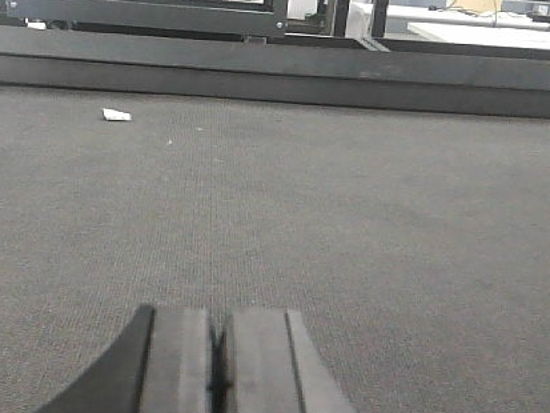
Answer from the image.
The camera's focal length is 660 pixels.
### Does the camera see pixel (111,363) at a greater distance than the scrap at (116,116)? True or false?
False

